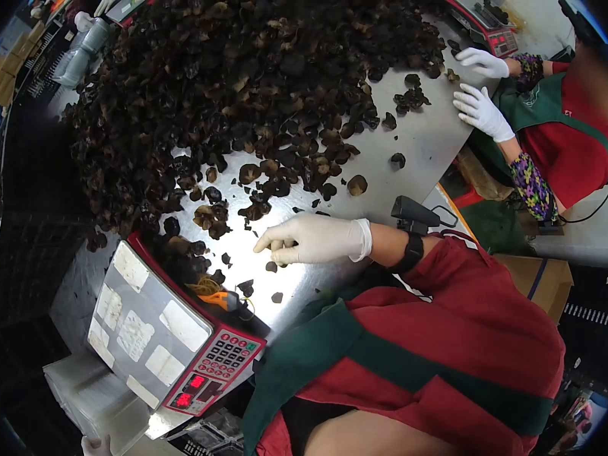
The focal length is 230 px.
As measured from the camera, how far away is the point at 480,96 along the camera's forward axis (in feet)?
1.200

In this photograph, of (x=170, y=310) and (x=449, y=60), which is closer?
(x=170, y=310)

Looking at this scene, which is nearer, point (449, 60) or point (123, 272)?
point (123, 272)

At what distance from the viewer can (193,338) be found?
299 mm

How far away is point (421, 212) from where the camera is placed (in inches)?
11.89

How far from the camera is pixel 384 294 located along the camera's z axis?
308 millimetres

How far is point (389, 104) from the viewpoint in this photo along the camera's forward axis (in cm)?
41.7

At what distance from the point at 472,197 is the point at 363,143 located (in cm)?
81.5

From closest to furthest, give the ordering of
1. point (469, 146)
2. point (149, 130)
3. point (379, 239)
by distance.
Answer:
1. point (379, 239)
2. point (149, 130)
3. point (469, 146)

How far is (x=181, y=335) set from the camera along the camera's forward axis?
298 millimetres

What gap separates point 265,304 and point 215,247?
0.139m

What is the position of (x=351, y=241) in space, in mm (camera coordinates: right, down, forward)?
(58, 17, 282)

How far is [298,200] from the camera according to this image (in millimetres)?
414

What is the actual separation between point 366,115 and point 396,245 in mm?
260

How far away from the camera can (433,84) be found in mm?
426

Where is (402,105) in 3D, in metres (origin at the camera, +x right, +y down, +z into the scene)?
(0.207, -0.254, 0.408)

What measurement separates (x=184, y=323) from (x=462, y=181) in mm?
1644

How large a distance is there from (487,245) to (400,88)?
2.084 metres

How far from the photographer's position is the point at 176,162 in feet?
1.301

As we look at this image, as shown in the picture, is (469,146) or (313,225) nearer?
(313,225)

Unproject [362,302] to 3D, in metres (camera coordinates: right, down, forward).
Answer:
(0.078, 0.099, 0.294)

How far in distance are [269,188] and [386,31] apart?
0.471 metres

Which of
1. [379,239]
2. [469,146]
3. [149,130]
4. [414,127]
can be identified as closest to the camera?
[379,239]
